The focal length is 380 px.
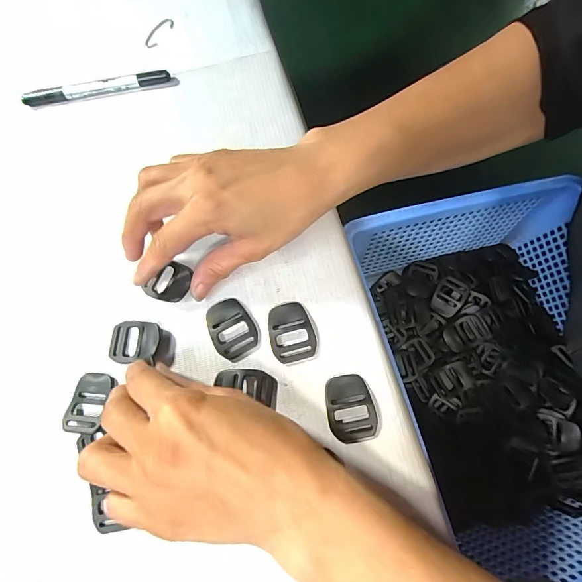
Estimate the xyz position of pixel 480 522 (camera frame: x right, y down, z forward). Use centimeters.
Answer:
(17.0, 20.8, 34.0)

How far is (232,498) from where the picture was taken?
164 millimetres

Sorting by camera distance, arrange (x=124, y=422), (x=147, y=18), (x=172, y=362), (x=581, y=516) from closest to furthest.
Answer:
(x=124, y=422) → (x=172, y=362) → (x=581, y=516) → (x=147, y=18)

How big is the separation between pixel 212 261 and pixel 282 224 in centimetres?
5.5

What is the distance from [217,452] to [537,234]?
1.246 feet

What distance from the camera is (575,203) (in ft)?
1.128

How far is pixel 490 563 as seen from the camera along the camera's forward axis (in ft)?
0.988

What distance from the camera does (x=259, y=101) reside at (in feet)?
1.029

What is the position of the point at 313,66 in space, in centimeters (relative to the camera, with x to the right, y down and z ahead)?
(9.6, -97.2, 164.1)

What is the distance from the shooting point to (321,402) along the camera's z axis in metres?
0.239

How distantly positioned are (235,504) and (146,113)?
0.316 m

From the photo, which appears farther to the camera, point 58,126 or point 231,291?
point 58,126

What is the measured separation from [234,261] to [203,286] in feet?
0.099

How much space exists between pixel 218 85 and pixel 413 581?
0.355m

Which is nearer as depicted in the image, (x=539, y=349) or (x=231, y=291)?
(x=231, y=291)

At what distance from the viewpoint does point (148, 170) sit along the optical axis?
0.785ft

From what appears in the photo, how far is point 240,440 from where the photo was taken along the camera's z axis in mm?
169

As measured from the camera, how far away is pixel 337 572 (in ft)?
0.517

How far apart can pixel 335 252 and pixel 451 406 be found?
197mm

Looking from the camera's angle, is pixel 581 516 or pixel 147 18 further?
pixel 147 18

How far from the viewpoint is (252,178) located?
21.3cm

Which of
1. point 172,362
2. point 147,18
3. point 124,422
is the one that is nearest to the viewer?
point 124,422

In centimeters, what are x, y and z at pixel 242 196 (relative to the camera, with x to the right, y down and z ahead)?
(-2.7, -5.2, 20.9)
